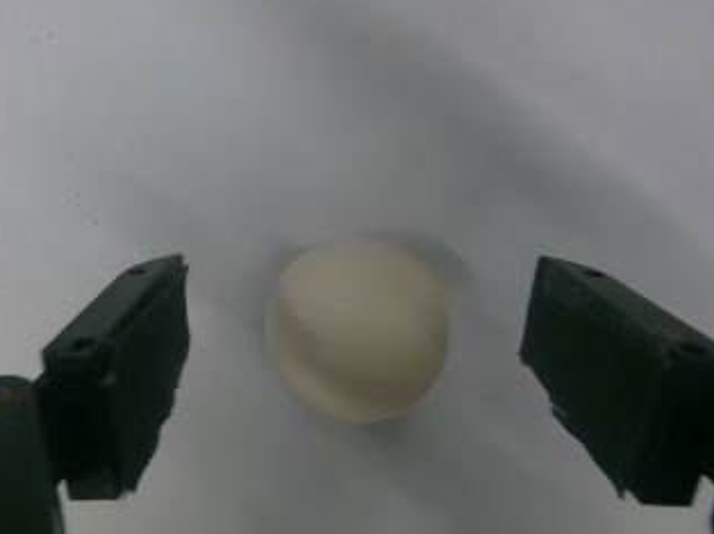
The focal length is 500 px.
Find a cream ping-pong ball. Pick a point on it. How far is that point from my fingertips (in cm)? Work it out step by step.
Where the fingertips would meet: at (345, 289), depth ~ 11.2 cm
Cream ping-pong ball: at (371, 278), depth ~ 11.1 cm
Ahead = object depth - fingertip depth = 11.1 - 11.2 = -0.1 cm
Right of the fingertips ~ 0.6 cm
Down from the fingertips ~ -0.3 cm
Distance = sqrt(ahead**2 + right**2 + down**2) = sqrt((-0.1)**2 + 0.6**2 + (-0.3)**2) = 0.7 cm
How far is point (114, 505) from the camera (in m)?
0.13
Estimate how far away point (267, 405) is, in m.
0.13
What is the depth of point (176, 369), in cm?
8.9
